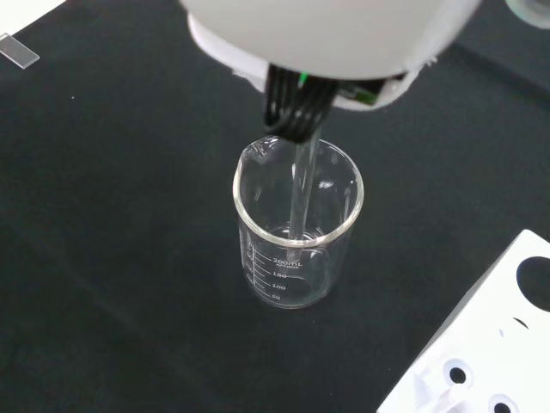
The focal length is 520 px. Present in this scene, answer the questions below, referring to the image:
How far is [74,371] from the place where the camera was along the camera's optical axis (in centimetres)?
31.9

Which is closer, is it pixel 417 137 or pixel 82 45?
pixel 417 137

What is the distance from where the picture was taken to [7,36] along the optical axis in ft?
1.530

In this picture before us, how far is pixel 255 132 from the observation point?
41.7cm

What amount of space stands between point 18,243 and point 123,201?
74 mm

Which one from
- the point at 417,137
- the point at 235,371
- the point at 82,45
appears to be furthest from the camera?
the point at 82,45

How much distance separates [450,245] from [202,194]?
0.181 meters

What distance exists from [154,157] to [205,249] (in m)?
0.090

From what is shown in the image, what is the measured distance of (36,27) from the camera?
47.3cm

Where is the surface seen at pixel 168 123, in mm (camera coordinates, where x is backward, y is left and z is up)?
(-420, 87, 67)

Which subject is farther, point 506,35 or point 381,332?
point 506,35

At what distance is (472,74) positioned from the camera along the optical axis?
45.5cm

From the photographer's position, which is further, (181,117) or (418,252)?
(181,117)

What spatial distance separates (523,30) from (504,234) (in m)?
0.223

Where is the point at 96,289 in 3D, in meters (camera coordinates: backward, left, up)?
(-0.346, 0.118, -0.054)

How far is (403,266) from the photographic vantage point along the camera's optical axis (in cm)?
36.0

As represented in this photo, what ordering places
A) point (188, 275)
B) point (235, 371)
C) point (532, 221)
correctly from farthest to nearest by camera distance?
point (532, 221), point (188, 275), point (235, 371)

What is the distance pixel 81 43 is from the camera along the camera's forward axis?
18.26 inches

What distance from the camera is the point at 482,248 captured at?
0.369 meters

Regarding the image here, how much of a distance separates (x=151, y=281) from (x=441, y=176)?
0.225 meters

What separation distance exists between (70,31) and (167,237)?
0.232 metres

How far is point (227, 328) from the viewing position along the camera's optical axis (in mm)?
335

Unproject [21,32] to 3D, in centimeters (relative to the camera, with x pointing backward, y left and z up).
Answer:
(-46.9, 22.6, 15.5)
